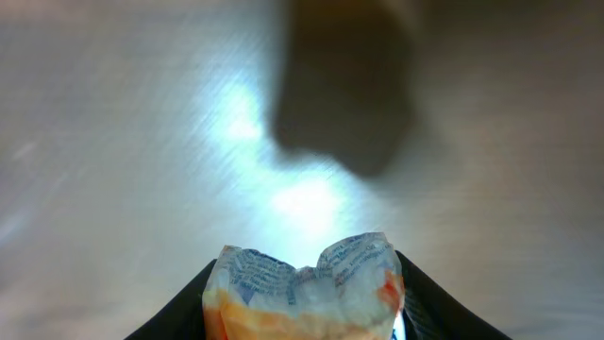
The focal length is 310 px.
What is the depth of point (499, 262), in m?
0.155
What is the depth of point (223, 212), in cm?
14.7
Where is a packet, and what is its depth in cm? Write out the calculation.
Pixel: (271, 301)
Edge pixels: (206, 286), (403, 286)
Span in pixels = 403 - 206 = 197 px
Actual span: about 4.7 cm
Depth = focal length * actual span / span in pixels = 310 * 4.7 / 197 = 7.4 cm
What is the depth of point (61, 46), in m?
0.104
